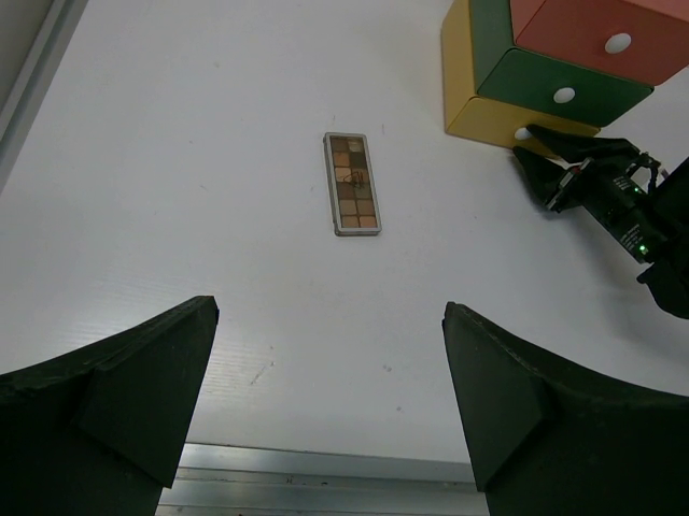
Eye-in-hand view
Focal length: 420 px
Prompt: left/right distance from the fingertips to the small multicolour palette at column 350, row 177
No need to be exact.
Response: Right by 0.01 m

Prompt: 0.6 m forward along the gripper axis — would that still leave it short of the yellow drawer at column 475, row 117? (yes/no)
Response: No

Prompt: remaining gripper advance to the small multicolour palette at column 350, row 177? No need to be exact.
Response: 0.30 m

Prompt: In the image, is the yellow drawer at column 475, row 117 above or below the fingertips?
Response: Above

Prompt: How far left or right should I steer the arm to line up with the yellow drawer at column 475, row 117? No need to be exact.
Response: Right by 0.16 m

